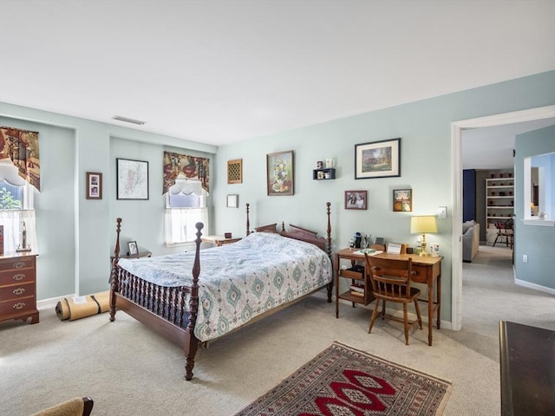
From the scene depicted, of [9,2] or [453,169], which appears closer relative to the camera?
[9,2]

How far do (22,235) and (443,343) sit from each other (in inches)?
203

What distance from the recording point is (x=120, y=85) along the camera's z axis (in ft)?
9.93

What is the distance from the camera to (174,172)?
545cm

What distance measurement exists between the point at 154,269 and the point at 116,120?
2557 millimetres

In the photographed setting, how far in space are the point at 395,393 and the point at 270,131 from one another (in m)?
3.93

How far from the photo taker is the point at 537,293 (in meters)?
4.46

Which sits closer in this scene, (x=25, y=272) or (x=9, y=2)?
(x=9, y=2)

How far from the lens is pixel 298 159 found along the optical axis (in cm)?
467

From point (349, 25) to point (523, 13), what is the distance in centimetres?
111

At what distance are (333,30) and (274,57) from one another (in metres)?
0.57

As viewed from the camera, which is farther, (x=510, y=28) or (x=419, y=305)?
(x=419, y=305)

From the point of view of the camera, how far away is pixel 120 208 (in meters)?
4.79

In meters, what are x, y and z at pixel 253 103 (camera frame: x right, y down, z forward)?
(-0.29, -1.27, 3.58)

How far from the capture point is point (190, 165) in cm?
568

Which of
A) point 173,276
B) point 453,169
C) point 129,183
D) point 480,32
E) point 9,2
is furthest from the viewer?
point 129,183

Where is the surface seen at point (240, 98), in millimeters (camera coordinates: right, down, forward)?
(-428, -1274, 3406)

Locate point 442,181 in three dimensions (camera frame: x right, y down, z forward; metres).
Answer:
(1.89, -0.30, 3.35)

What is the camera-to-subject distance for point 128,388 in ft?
7.34

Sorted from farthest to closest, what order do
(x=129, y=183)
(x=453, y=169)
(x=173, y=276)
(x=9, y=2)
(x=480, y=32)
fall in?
(x=129, y=183) > (x=453, y=169) > (x=173, y=276) > (x=480, y=32) > (x=9, y=2)

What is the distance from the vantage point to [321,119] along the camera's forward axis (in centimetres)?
425

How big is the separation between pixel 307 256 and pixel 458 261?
171 centimetres

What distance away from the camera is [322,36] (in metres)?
2.19
